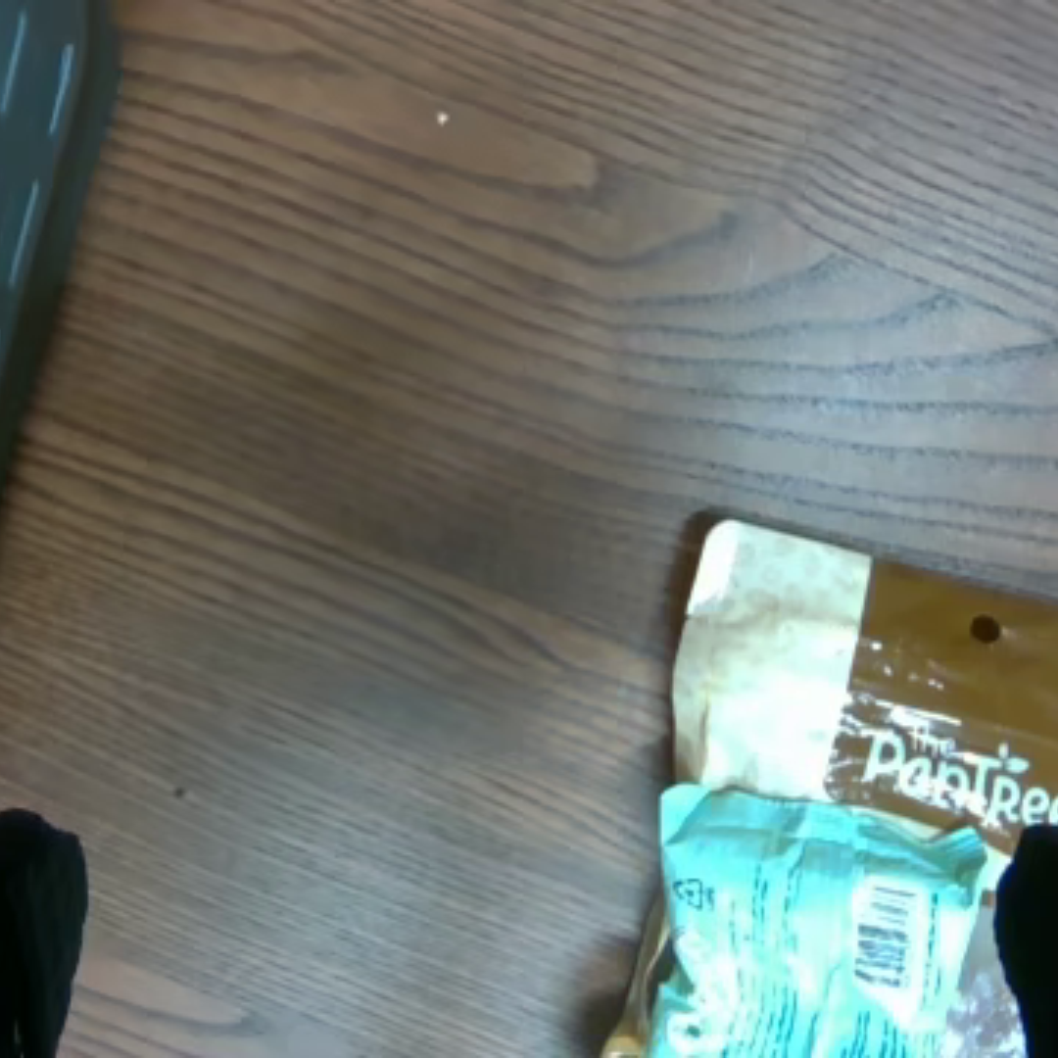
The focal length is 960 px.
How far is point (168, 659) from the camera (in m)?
0.287
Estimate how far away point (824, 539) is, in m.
0.269
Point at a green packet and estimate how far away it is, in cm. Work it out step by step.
Pixel: (821, 900)
Edges: (670, 920), (969, 938)
Size in pixels = sqrt((969 - 670)**2 + (938 - 920)**2) = 300 px
Real size ~ 7.3 cm
Distance = focal length * real size / size in pixels = 960 * 7.3 / 300 = 23.4 cm
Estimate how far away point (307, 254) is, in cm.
26.5
